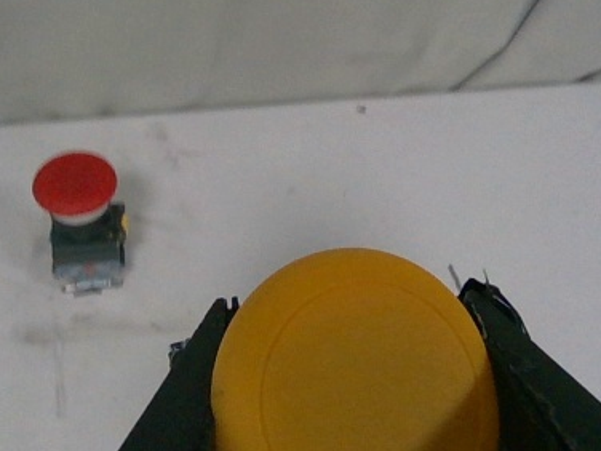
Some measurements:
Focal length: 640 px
As the camera sees it, how much left or right, up or down, and forward or back does the red-capped button at (74, 184) need to travel to get to the yellow button at (355, 411)? Answer: 0.10 meters right, 0.02 meters down, 0.22 meters back.
Is the red-capped button at (74, 184) narrow enough to be grasped by fingers that can open only to 0.07 meters? Answer: Yes.
